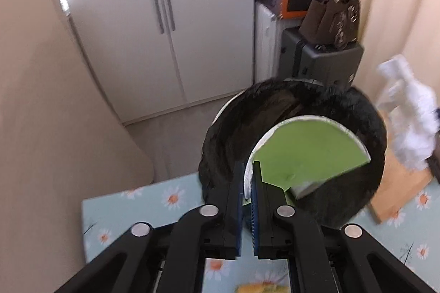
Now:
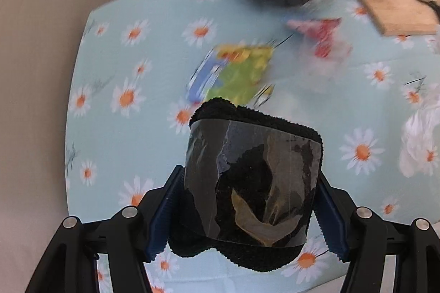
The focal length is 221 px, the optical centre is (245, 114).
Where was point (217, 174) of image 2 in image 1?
moved
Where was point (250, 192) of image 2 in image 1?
moved
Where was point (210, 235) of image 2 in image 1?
out of view
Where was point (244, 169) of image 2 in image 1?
moved
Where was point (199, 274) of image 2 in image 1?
out of view
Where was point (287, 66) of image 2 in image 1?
hidden
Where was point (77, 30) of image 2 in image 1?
[74, 221]
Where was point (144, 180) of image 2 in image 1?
out of view
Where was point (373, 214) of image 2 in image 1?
on the gripper
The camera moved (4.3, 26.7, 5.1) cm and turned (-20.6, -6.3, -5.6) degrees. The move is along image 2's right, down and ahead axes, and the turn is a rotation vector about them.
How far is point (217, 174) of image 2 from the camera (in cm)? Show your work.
In image 1: it moved, so can't triangulate
Estimated depth ≈ 8.3 cm
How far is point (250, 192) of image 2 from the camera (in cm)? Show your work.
In image 1: it moved, so can't triangulate
Estimated depth ≈ 8.1 cm
